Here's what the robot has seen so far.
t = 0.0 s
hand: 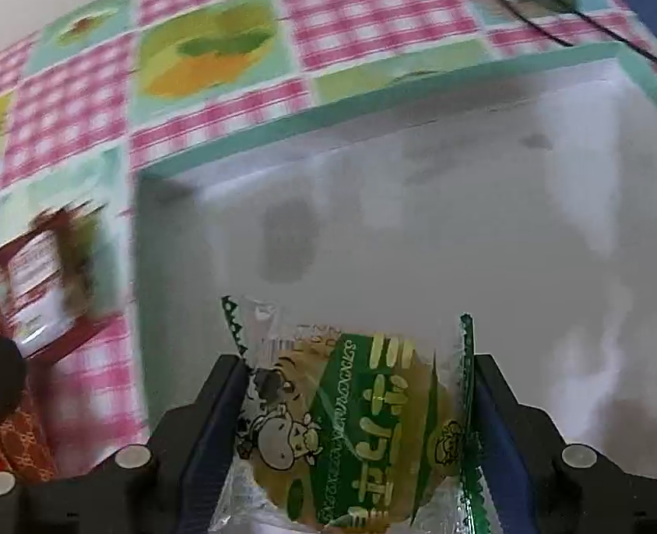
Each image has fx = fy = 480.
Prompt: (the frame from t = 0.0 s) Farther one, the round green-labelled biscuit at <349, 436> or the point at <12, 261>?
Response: the point at <12, 261>

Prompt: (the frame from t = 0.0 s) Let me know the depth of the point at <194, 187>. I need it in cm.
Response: about 25.1 centimeters

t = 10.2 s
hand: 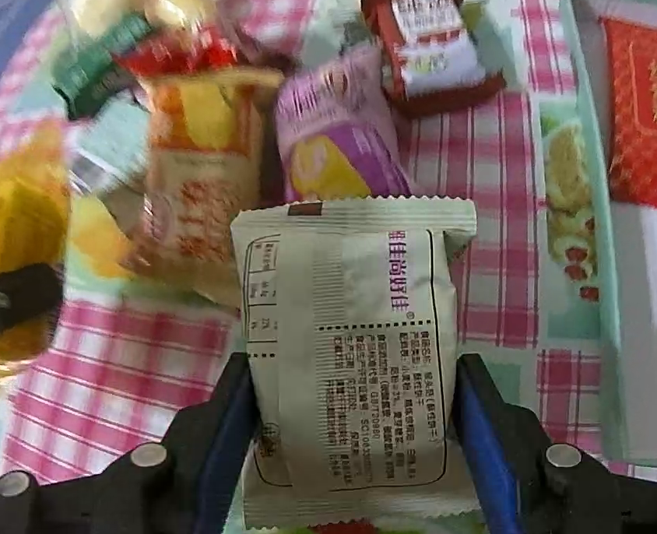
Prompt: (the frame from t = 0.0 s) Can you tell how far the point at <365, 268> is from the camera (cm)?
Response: about 22.2 centimeters

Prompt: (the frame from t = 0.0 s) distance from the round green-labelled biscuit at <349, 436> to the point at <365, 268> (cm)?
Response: about 12.9 centimeters

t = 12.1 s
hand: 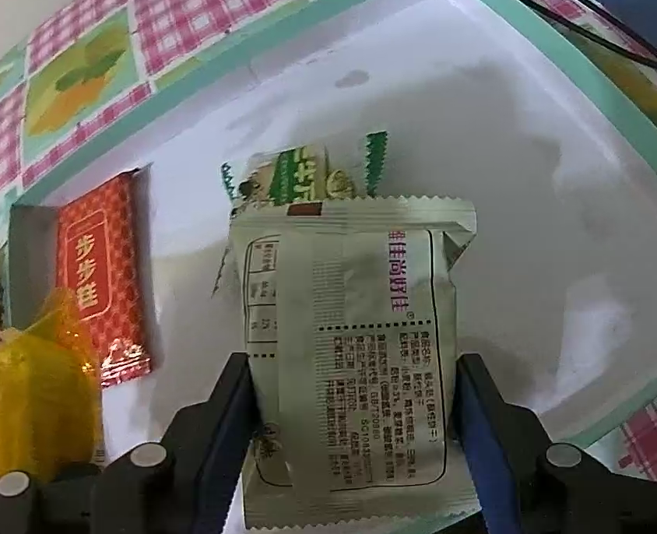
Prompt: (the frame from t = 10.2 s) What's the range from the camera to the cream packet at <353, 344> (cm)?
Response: about 11.0 centimeters

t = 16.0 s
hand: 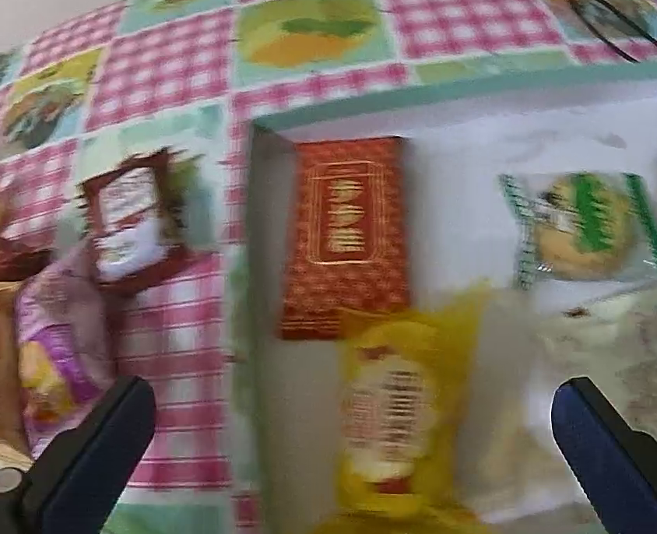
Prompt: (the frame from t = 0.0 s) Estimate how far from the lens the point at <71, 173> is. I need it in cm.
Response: about 29.0 centimeters

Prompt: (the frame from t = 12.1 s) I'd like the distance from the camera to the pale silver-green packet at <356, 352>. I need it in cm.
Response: about 11.2 centimeters

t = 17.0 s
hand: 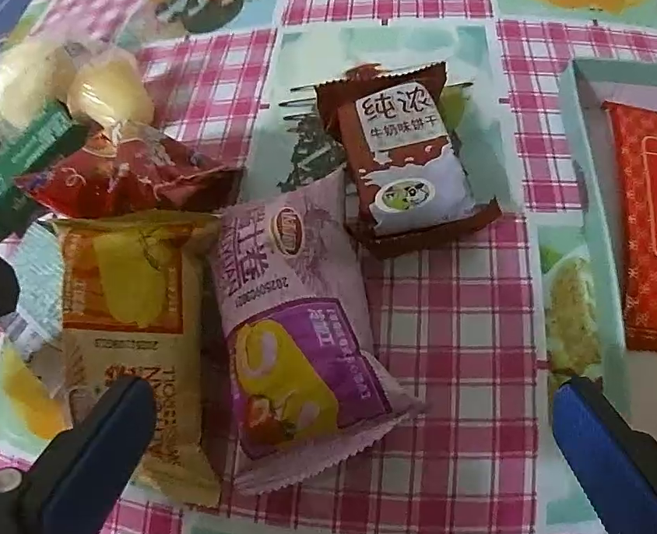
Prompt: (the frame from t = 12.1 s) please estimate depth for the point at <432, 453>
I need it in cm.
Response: about 11.0 centimeters

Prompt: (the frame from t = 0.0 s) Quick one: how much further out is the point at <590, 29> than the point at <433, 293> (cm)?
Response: about 6.0 centimeters

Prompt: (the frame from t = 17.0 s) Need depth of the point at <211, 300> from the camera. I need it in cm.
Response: about 17.0 centimeters

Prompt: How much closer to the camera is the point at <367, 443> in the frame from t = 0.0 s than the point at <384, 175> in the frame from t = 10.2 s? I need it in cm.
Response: 6.9 centimeters

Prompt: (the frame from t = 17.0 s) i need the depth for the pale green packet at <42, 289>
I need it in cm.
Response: about 17.8 centimeters

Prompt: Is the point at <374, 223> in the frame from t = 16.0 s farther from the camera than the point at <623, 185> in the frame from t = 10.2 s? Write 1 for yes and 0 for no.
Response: 1

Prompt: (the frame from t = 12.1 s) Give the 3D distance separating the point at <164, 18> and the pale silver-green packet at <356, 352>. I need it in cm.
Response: about 31.2 centimeters

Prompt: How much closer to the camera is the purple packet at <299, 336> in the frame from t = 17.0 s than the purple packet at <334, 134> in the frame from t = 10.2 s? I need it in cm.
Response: 3.8 centimeters

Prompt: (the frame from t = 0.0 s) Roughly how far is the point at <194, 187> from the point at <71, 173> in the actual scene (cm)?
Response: about 11.2 centimeters

